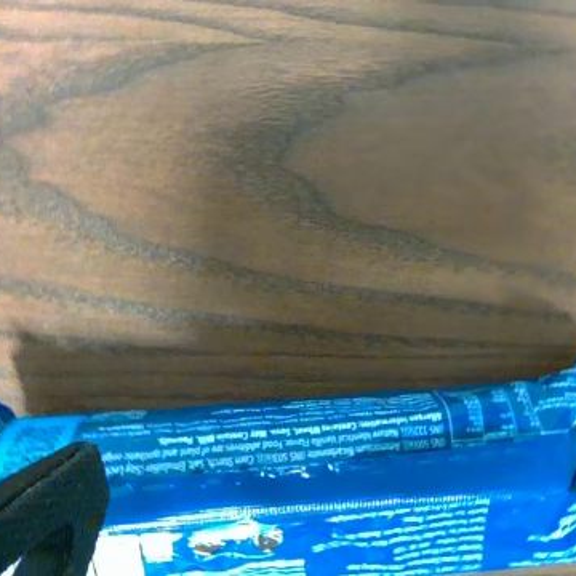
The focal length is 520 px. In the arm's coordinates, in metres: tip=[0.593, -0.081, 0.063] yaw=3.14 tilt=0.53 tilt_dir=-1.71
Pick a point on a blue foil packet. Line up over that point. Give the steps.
Blue foil packet: pixel (288, 456)
Going straight down, the gripper lands at: (327, 442)
Error right in the picture: about -0.009 m
Error up in the picture: about -0.003 m
Picture right, in the arm's axes = (cos(yaw), sin(yaw)) = (cos(3.14), sin(3.14)) = (-1.000, 0.002)
Picture up, in the arm's axes = (-sin(yaw), cos(yaw)) = (-0.002, -1.000)
Move = error right * picture right + error up * picture up = -0.009 * (-1.000, 0.002) + (-0.003) * (-0.002, -1.000) = (0.009, 0.003) m
New position = tip + move = (0.593, -0.081) + (0.009, 0.003) = (0.602, -0.078) m
Length of the move = sqrt(0.009^2 + 0.003^2) = 0.009 m
Lined up to begin with (within 0.02 m)? 0.009 < 0.02, so yes
